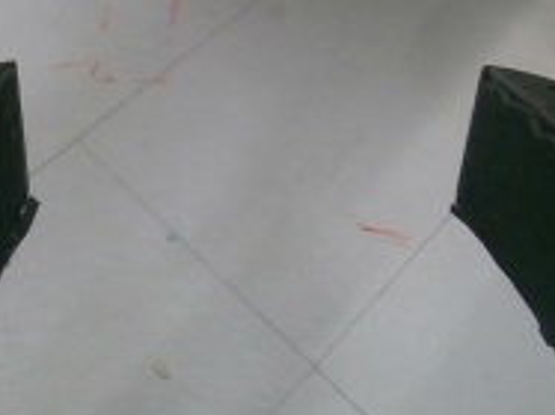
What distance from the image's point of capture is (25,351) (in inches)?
6.13

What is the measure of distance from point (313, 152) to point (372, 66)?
3.8 centimetres

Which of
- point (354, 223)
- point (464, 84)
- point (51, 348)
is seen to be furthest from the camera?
point (464, 84)

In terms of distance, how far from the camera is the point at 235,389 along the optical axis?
0.517 feet

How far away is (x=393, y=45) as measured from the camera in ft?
0.687

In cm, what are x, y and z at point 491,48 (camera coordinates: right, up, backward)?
(6.8, 5.1, -21.2)

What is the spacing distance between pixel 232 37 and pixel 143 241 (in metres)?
0.076

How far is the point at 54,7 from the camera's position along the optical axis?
8.08 inches

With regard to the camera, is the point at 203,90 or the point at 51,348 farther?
the point at 203,90

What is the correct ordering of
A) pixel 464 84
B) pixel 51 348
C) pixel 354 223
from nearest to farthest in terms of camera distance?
pixel 51 348 → pixel 354 223 → pixel 464 84

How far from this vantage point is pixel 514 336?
0.171 m

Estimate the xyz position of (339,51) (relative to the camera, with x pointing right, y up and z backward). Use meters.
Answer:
(0.019, 0.050, -0.206)

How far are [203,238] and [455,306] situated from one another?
6.7 cm

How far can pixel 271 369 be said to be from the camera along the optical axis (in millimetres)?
161

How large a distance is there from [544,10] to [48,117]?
166 mm

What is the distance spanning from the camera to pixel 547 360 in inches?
6.67

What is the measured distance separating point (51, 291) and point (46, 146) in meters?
0.045

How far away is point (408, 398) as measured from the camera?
161mm

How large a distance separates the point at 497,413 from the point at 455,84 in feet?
0.318

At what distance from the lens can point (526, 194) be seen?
98mm

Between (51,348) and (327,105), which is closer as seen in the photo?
(51,348)

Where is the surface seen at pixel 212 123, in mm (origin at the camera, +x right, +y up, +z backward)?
(-20, 25, -191)

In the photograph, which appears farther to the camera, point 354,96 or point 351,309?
point 354,96
